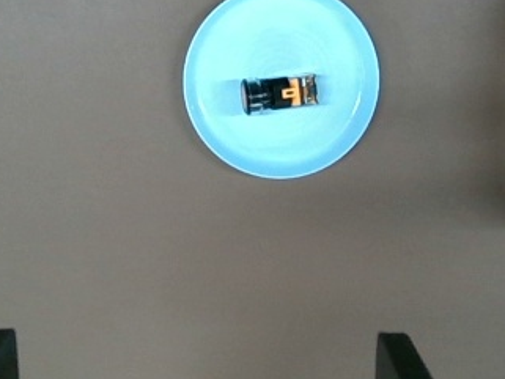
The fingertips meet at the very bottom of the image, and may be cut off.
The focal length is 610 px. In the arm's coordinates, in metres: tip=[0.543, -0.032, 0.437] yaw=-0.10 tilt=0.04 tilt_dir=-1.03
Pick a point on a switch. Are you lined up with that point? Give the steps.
Switch: at (282, 93)
Where the gripper would land: (215, 148)
Gap right in the picture ≈ 0.063 m
Gap up in the picture ≈ 0.053 m
Picture right, in the arm's axes = (cos(yaw), sin(yaw)) = (cos(-0.10), sin(-0.10)) = (0.995, -0.100)
Picture up, in the arm's axes = (-sin(yaw), cos(yaw)) = (0.100, 0.995)
Move = gap right * picture right + gap up * picture up = 0.063 * (0.995, -0.100) + 0.053 * (0.100, 0.995) = (0.068, 0.046) m
Goal = tip + move = (0.543, -0.032) + (0.068, 0.046) = (0.611, 0.014) m
Distance to move = sqrt(0.068^2 + 0.046^2) = 0.082 m
Lined up (within 0.02 m)? 0.082 >= 0.02, so no
